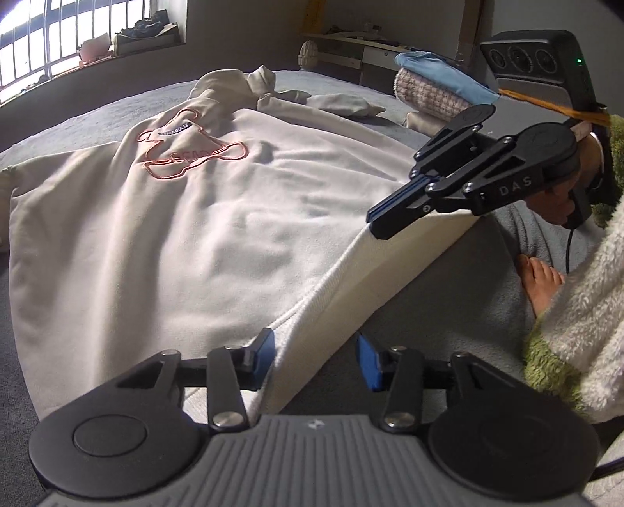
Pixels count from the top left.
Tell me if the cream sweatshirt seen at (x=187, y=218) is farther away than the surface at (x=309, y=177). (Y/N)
N.
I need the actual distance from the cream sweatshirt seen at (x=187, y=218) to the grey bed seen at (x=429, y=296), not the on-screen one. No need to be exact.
About 22 centimeters.
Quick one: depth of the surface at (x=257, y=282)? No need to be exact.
About 20 centimeters.
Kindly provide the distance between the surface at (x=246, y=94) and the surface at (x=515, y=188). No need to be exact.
About 47 centimeters.
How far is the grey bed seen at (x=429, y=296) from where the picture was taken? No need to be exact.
About 22 centimeters.
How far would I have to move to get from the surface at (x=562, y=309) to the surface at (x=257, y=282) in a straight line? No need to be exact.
About 23 centimeters.
